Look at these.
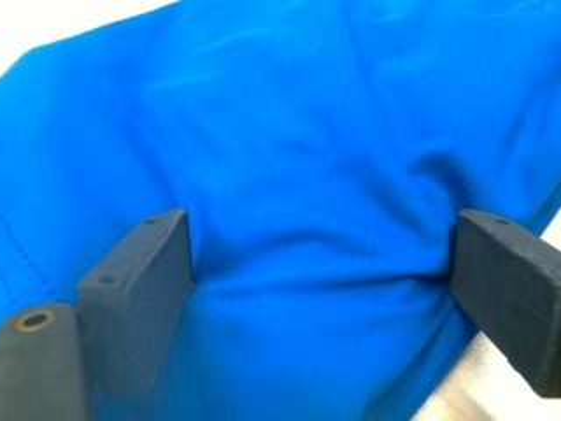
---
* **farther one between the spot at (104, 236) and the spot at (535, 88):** The spot at (535, 88)
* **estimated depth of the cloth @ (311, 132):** 12 cm
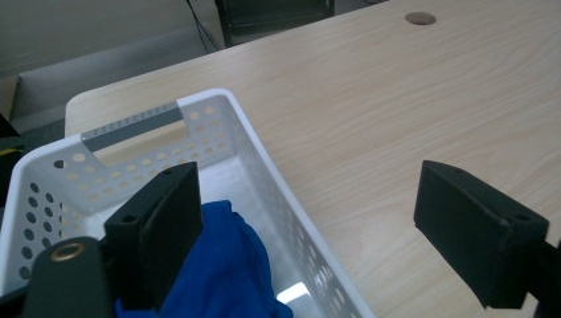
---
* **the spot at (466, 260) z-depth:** 8 cm
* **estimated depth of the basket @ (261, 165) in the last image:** 21 cm
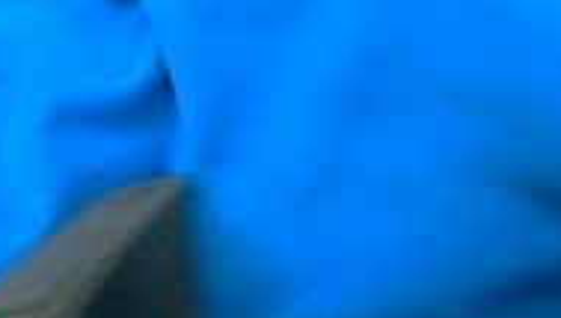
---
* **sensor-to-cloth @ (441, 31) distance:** 8 cm
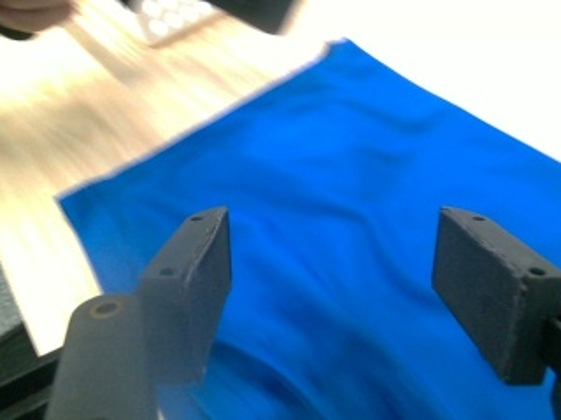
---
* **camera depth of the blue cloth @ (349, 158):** 22 cm
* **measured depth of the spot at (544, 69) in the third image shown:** 8 cm
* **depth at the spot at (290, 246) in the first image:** 10 cm
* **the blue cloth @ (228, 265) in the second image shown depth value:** 20 cm
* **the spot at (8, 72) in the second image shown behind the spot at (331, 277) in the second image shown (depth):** 110 cm
